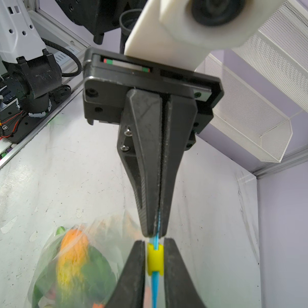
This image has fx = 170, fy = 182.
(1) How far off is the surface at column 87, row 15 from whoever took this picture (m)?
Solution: roughly 0.167 m
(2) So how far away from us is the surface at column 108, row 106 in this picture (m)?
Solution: roughly 0.128 m
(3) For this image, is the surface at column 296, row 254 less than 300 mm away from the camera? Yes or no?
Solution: no
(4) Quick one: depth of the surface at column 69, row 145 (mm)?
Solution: roughly 429 mm
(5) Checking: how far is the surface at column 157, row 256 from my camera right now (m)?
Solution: roughly 0.090 m
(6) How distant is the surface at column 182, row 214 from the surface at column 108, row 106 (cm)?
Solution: roughly 42.1 cm
